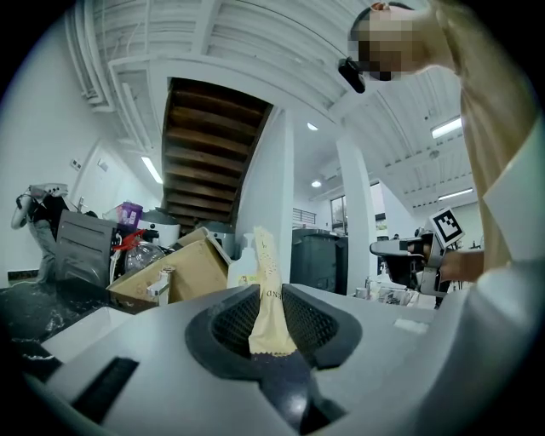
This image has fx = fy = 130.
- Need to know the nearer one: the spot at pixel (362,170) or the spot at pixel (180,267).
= spot at pixel (180,267)
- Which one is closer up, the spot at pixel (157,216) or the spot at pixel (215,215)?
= spot at pixel (157,216)
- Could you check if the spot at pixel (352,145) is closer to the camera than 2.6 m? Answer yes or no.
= yes
